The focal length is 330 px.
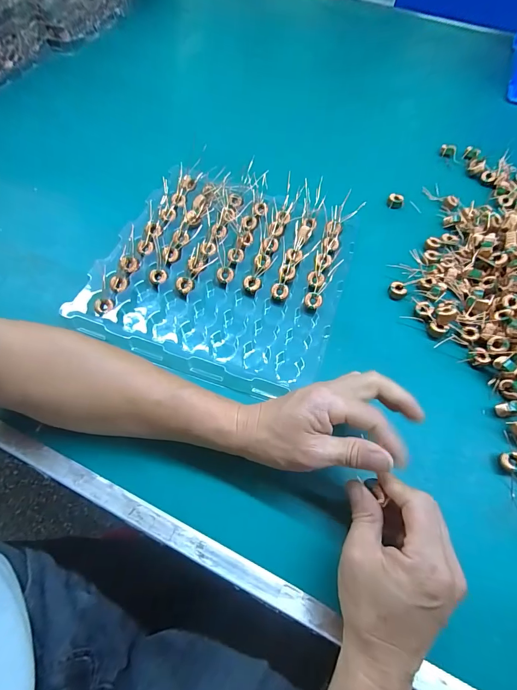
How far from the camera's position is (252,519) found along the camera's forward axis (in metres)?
0.293

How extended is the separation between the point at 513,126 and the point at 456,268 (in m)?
0.506

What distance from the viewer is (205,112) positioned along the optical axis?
0.975 metres

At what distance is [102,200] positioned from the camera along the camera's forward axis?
1.845ft

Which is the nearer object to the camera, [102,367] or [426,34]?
[102,367]

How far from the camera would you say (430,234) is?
46.6 centimetres

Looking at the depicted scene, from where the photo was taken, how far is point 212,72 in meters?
0.927

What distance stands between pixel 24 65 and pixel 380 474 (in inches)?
35.64

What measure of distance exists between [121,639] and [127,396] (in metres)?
0.287

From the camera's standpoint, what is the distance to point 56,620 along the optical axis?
12.74 inches

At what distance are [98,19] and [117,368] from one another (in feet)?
2.759

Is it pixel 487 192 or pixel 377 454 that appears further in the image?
pixel 487 192

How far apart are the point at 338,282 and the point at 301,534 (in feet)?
0.897

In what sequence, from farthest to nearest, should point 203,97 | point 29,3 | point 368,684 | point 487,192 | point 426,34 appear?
point 203,97, point 426,34, point 29,3, point 487,192, point 368,684

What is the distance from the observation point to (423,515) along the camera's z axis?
0.750 ft

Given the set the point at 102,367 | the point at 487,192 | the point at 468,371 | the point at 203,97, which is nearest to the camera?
the point at 102,367

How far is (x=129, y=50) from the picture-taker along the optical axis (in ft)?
2.527

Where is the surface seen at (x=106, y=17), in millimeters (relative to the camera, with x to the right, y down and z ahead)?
(-326, -704, 711)

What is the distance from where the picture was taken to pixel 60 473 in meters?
0.300

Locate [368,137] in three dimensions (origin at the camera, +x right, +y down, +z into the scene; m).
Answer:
(0.321, -0.608, 0.970)

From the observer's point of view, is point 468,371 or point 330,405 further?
point 468,371

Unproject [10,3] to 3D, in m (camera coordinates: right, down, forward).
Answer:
(-0.439, -0.604, 0.585)

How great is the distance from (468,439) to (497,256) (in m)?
0.232
